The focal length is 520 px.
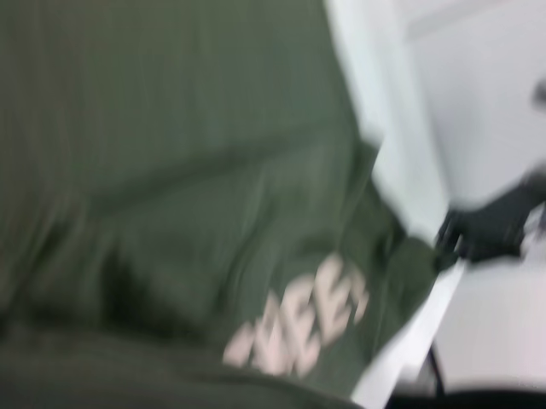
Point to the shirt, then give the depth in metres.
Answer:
(171,169), 0.298 metres

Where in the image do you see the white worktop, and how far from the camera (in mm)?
(410, 128), 797 mm

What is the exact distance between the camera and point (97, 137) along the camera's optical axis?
10.05 inches

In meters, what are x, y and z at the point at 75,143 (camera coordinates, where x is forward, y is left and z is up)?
(0.243, 0.089, 0.030)

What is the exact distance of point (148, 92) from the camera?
295 millimetres

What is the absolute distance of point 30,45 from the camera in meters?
0.234

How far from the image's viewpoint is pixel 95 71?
0.263 metres

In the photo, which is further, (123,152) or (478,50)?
(478,50)

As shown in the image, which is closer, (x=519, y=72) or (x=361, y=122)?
(x=361, y=122)

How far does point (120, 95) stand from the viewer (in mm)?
275

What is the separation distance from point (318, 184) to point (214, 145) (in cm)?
15.2

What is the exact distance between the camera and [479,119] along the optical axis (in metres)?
0.848

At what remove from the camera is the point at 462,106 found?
33.69 inches

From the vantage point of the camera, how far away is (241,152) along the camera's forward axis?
0.365 meters

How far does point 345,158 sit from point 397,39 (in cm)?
41.7

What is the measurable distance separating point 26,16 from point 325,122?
31.7 centimetres

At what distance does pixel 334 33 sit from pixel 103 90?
38.6cm

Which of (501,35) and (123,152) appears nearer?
(123,152)

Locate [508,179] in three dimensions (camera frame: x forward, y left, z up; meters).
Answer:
(0.846, -0.388, 0.046)
